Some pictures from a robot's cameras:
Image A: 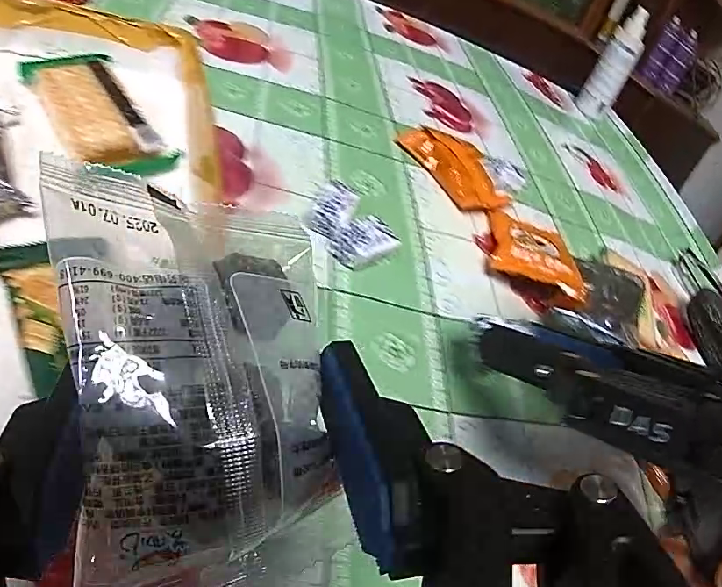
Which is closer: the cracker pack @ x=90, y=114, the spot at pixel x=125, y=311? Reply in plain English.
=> That would be the spot at pixel x=125, y=311.
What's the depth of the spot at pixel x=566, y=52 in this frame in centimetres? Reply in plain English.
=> 137.1cm from the camera.
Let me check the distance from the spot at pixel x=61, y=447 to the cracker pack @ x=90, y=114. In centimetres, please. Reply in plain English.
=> That's roughly 22.2cm.
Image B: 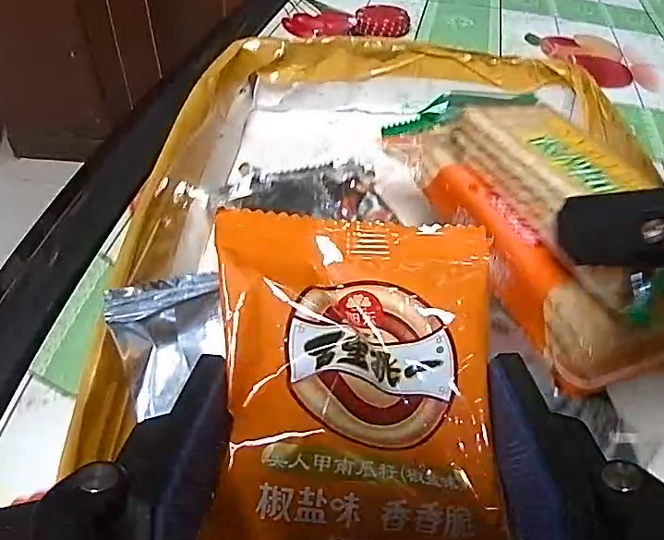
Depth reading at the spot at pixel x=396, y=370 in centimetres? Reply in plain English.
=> Roughly 11.7cm.
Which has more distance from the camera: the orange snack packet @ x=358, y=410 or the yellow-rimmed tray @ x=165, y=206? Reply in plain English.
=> The yellow-rimmed tray is further.
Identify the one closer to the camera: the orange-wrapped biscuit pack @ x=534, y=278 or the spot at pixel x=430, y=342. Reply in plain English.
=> Closer: the spot at pixel x=430, y=342
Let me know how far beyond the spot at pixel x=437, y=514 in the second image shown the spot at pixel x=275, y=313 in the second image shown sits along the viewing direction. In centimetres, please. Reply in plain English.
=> Roughly 2.0cm.
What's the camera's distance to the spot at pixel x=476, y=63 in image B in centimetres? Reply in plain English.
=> Its depth is about 27.5cm.
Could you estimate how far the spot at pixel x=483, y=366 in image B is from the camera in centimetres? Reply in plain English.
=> About 11.8cm.
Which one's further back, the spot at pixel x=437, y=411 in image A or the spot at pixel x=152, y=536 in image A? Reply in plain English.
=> I think the spot at pixel x=437, y=411 in image A.
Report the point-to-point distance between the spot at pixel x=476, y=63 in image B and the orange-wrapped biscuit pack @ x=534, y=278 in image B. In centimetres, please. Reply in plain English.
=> About 16.3cm apart.
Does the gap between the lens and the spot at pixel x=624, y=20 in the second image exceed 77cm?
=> no
